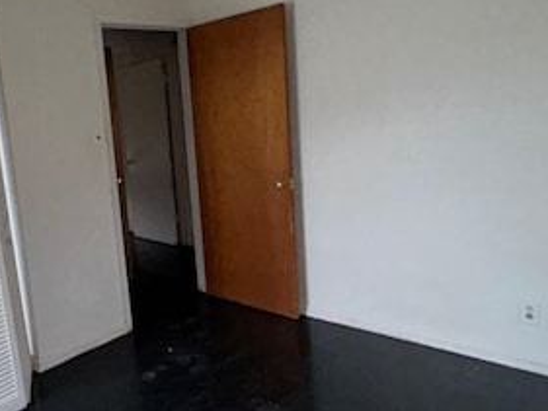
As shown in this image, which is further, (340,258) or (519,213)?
(340,258)

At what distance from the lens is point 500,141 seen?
2.82m

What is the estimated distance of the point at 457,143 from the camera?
292cm

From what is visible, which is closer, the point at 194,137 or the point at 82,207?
the point at 82,207

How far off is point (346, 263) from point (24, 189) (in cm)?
196

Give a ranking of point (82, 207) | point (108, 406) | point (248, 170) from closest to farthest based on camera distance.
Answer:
point (108, 406) < point (82, 207) < point (248, 170)

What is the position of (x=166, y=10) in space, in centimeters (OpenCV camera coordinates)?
(-74, -131, 345)

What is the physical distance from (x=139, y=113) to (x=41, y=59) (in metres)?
2.75

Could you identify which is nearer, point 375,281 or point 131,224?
point 375,281

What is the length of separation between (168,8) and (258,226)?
159 cm

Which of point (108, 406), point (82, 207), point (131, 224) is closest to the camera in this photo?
point (108, 406)

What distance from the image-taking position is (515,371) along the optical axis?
2.94 m

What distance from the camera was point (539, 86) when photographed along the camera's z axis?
2697 millimetres

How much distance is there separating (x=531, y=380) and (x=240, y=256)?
5.62ft

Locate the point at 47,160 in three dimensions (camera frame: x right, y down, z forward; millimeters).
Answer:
(-1279, -253, 2746)

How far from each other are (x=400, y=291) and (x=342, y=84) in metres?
1.22

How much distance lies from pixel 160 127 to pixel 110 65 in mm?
1149

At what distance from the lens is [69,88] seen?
2.83 metres

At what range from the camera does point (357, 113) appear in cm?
318

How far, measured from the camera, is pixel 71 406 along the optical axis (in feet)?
7.99

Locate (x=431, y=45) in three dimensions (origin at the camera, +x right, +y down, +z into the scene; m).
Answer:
(0.73, -0.80, 2.90)

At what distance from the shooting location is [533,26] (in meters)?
2.66

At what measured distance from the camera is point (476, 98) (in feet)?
9.32
